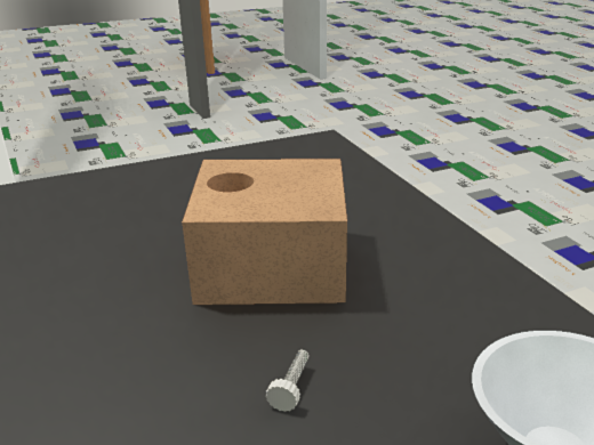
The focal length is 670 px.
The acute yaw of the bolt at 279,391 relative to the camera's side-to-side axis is 72°.
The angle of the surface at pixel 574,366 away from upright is 33°.
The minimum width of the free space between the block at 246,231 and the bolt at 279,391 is 70 mm.
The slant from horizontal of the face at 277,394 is 90°.
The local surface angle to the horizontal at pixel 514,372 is 56°.
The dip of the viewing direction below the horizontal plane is 28°.
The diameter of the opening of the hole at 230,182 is 35 mm.
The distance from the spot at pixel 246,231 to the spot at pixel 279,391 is 123 mm.
